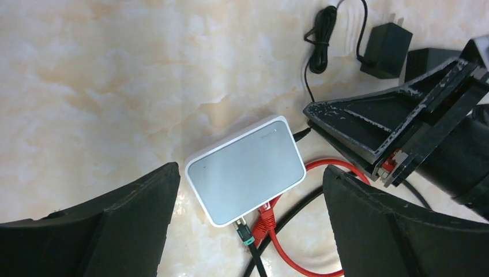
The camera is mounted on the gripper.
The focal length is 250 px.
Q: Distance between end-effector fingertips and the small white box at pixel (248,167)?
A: 7.7 centimeters
